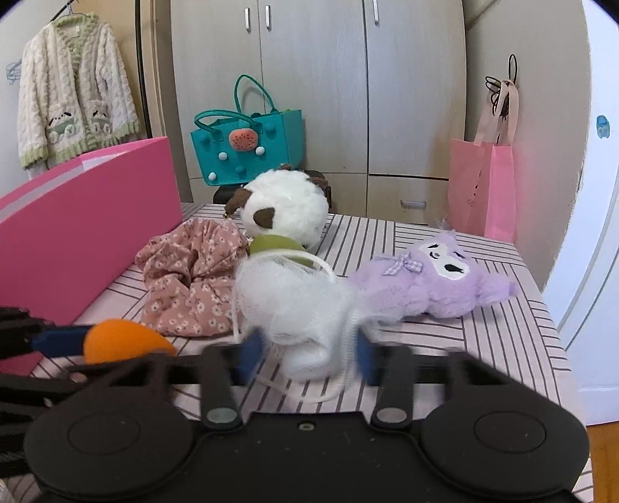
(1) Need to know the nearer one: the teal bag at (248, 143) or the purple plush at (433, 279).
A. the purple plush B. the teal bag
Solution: A.
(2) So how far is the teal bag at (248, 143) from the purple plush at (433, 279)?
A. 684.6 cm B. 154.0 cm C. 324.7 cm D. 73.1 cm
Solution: D.
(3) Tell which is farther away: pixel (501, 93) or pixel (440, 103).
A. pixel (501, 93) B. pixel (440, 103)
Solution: B.
